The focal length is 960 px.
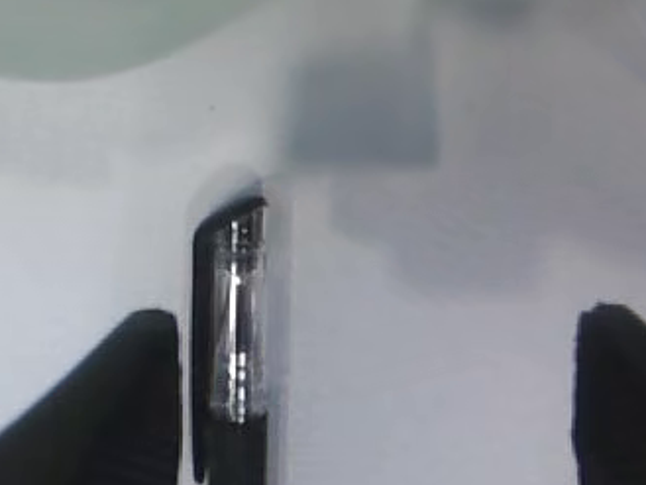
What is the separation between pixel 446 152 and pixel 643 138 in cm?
3.5

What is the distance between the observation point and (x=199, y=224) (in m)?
0.170

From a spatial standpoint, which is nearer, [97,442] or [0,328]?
[97,442]

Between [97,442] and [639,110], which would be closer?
[97,442]

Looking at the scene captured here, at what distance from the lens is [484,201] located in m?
0.171

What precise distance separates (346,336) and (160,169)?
45mm

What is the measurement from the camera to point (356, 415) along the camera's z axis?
0.180 metres

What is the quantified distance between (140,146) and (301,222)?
3.1 centimetres

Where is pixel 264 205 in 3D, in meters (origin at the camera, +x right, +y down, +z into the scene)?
(-0.010, -0.006, 0.165)

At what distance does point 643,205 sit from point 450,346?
43 millimetres

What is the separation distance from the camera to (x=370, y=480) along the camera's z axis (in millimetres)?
183

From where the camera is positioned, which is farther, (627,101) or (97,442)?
(627,101)

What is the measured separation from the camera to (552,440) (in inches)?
7.15

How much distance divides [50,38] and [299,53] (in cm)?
4.2

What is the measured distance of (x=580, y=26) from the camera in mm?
164

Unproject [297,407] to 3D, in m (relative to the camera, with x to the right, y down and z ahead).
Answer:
(-0.004, 0.029, 0.179)

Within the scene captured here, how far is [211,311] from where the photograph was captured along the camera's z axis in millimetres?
172

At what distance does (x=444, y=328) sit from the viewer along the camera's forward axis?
17.6cm

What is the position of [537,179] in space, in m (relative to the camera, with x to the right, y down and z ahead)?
(0.038, -0.011, 0.170)

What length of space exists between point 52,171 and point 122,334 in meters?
0.066

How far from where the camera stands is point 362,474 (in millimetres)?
182
